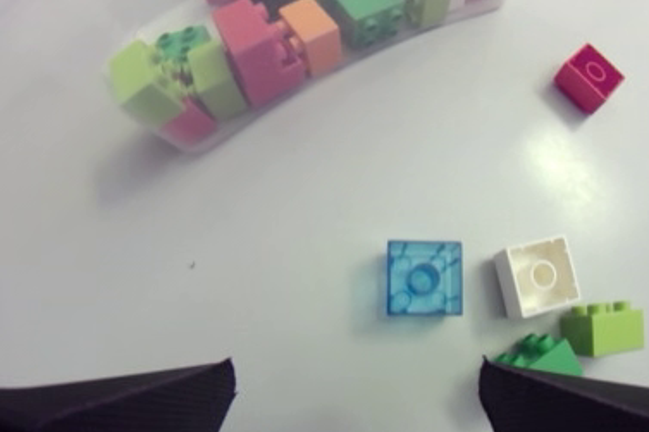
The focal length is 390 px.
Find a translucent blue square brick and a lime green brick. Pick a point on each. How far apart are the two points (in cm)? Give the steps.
Translucent blue square brick: pixel (426, 277), depth ≈ 16.0 cm
Lime green brick: pixel (605, 327), depth ≈ 14.5 cm
Difference across the image ≈ 8.3 cm
Depth difference = 16.0 − 14.5 = 1.5 cm
Straight-line distance = √(difference across the image² + depth difference²) = √(8.3² + 1.5²) = 8.4 cm
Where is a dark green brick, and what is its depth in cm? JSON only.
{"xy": [536, 353], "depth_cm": 15.2}
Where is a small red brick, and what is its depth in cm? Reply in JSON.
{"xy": [591, 76], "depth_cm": 17.2}
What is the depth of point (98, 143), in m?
0.20
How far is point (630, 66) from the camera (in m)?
0.20
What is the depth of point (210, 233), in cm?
18.9
